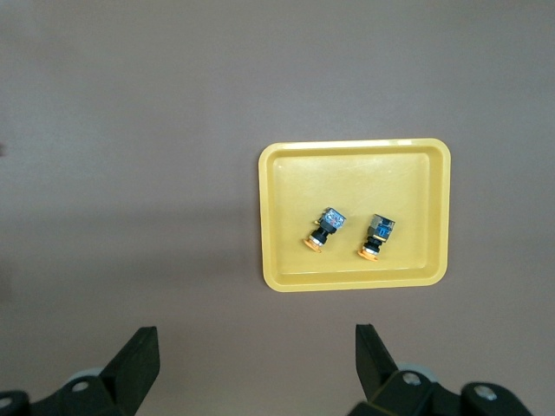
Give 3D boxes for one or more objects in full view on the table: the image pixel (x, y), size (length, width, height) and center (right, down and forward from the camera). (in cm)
- yellow tray: [406, 181], [33.0, 26.2, 2.5], [13.7, 1.3, 59.8] cm

